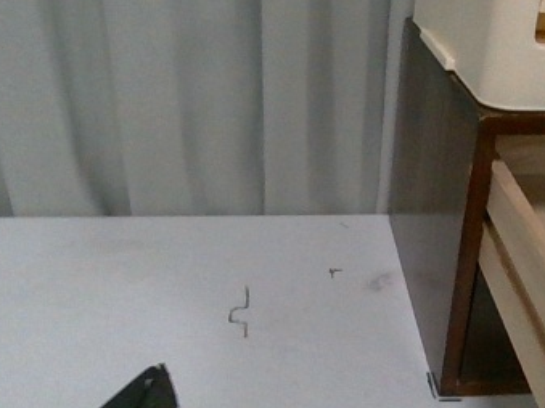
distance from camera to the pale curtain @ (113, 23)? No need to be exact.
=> 0.60 m from the camera.
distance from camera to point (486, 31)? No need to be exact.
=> 0.35 m from the camera.
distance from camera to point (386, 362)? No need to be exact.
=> 0.49 m from the camera.
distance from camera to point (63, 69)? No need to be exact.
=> 0.63 m from the camera.
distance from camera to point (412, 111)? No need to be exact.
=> 0.55 m from the camera.
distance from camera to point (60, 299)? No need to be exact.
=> 0.59 m from the camera.
